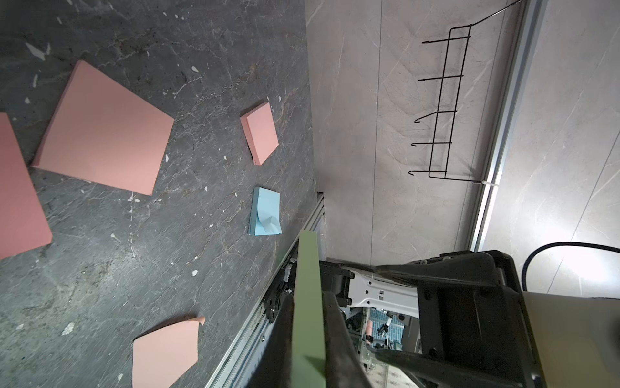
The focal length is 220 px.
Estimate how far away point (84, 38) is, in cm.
15.7
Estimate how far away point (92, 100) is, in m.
0.162
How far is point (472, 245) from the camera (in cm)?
64.0
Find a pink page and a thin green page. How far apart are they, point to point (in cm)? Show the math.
Pink page: pixel (106, 136), depth ~ 17.2 cm
Thin green page: pixel (308, 337), depth ~ 6.2 cm
Offset across the image ~ 17.8 cm
Depth offset = 17.2 - 6.2 = 11.0 cm
Total distance = sqrt(offset across the image**2 + depth offset**2) = sqrt(17.8**2 + 11.0**2) = 20.9 cm
